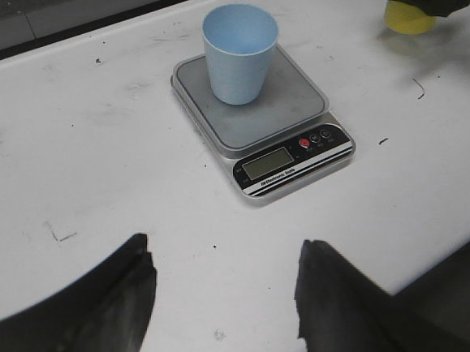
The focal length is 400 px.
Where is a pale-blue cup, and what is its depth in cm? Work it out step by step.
Position in the image: (241, 32)
Edges: (205, 54), (272, 54)
Size in the image = 272 - 205 = 67 px
Physical size ≈ 6.5 cm
Distance from the camera = focal length · physical size / size in the image = 400 · 6.5 / 67 = 38.8 cm
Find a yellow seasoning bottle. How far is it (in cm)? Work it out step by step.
Position in the image: (405, 19)
Edges: (385, 12), (431, 27)
Size in the image = √((431 - 385)² + (27 - 12)²) = 48 px
Physical size ≈ 6.1 cm
Distance from the camera = focal length · physical size / size in the image = 400 · 6.1 / 48 = 50.8 cm
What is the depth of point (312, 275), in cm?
11.0
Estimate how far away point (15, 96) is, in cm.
48.7
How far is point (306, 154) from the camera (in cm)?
43.4
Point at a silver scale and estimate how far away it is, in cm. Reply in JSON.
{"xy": [277, 143], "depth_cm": 43.8}
